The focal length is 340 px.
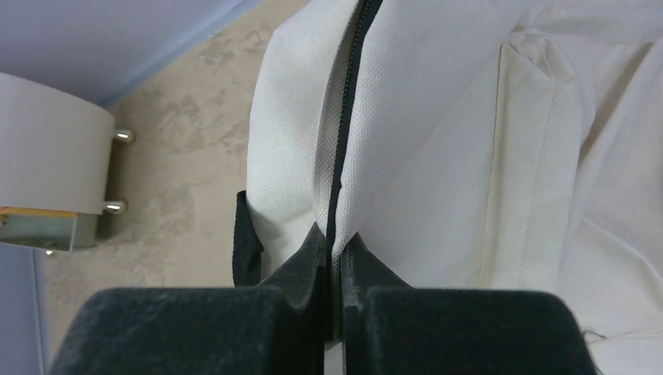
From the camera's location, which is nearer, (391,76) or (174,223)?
(391,76)

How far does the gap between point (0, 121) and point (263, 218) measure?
45.3 cm

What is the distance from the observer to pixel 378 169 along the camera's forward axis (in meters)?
0.122

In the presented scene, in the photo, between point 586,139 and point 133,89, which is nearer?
point 586,139

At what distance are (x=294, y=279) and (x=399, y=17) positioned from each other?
0.096m

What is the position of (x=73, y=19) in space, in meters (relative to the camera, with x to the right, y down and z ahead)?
(-0.390, -0.255, 0.493)

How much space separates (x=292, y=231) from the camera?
0.171m

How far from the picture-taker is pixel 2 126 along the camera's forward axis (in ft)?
1.350

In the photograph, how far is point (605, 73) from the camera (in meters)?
0.281

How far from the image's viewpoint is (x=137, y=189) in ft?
1.896

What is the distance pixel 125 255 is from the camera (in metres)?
0.570

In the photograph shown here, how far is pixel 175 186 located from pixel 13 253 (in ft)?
1.505

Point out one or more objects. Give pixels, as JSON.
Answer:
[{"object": "bag", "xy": [453, 141]}, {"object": "black zipper", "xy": [349, 94]}]

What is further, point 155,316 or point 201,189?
point 201,189

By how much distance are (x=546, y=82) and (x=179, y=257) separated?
52.2cm

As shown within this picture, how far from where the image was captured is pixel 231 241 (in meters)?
0.490

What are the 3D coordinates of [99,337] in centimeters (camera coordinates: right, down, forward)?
(-2.2, 1.3, 3.1)

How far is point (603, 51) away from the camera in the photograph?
0.283 m
